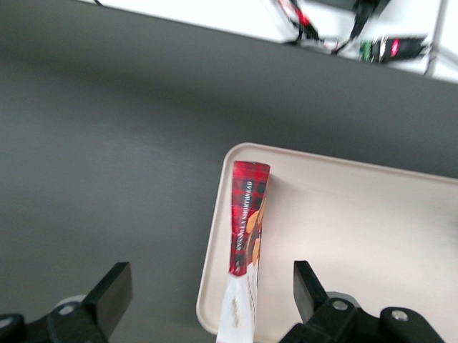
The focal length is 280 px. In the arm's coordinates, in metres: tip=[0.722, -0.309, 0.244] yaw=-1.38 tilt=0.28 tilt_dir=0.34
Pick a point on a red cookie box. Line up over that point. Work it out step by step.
Red cookie box: at (245, 236)
Going straight down, the gripper lands at: (229, 230)
Gap right in the picture ≈ 0.022 m
Gap up in the picture ≈ 0.003 m
Picture right, in the arm's axes = (cos(yaw), sin(yaw)) = (cos(-1.38), sin(-1.38)) = (0.190, -0.982)
Picture up, in the arm's axes = (-sin(yaw), cos(yaw)) = (0.982, 0.190)
Move = gap right * picture right + gap up * picture up = 0.022 * (0.190, -0.982) + 0.003 * (0.982, 0.190) = (0.007, -0.021) m
New position = tip + move = (0.722, -0.309) + (0.007, -0.021) = (0.729, -0.330) m
Distance to move = sqrt(0.007^2 + (-0.021)^2) = 0.022 m
Already lined up (within 0.02 m)? 0.022 >= 0.02, so no
